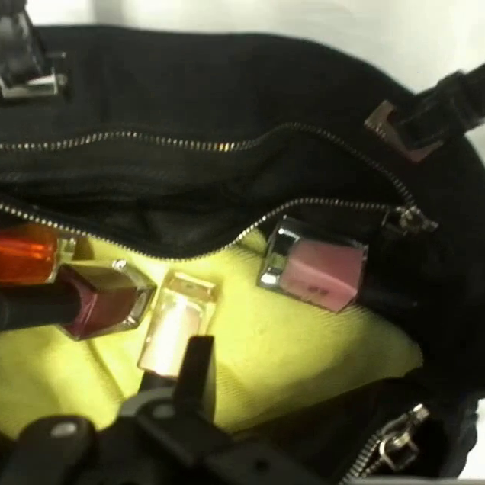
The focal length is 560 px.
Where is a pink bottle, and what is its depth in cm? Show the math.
Pixel: (323, 270)
Edge pixels: (266, 249), (361, 282)
Apparent span = √((361 - 266)² + (282 - 249)²) = 101 px
Actual span ≈ 4.5 cm
Distance from the camera = focal length × actual span / apparent span = 560 × 4.5 / 101 = 25.0 cm
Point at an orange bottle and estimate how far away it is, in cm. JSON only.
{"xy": [13, 256], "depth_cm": 24.8}
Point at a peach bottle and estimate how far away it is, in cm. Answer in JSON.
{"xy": [175, 329], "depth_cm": 25.5}
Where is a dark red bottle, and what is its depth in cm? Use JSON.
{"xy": [106, 300], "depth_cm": 24.3}
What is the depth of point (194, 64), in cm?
17.8
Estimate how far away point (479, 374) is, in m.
0.199
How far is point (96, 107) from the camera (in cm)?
19.0
